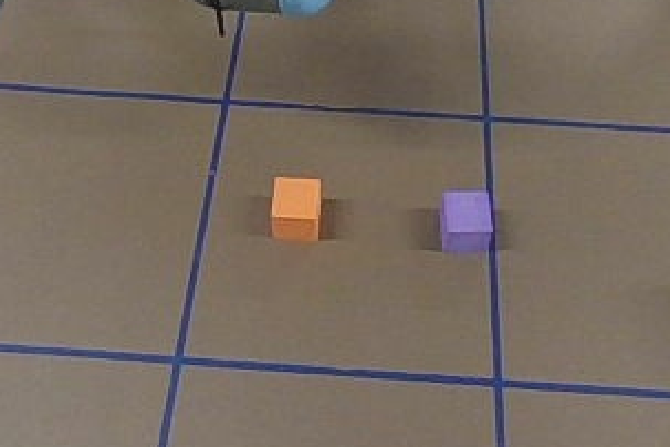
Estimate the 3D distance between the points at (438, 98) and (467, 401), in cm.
46.1
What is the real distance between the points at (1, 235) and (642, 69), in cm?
98.7
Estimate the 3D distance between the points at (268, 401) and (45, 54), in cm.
66.7
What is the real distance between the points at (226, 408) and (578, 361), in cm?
43.8
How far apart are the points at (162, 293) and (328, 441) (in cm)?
28.6
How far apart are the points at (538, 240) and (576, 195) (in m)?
0.094
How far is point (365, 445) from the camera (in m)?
0.958
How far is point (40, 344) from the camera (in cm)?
103.0
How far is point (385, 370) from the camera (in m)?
1.011
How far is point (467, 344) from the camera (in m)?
1.031
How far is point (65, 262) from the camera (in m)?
1.094
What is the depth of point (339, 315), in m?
1.055
